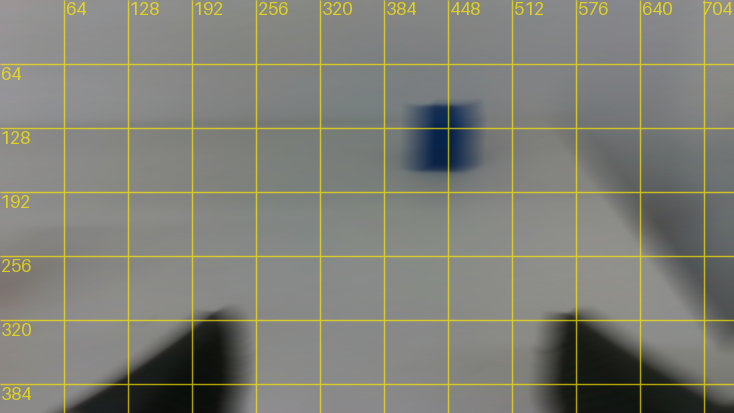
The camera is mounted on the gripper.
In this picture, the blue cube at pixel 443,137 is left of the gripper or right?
right
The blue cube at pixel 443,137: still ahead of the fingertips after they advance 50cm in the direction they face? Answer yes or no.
No
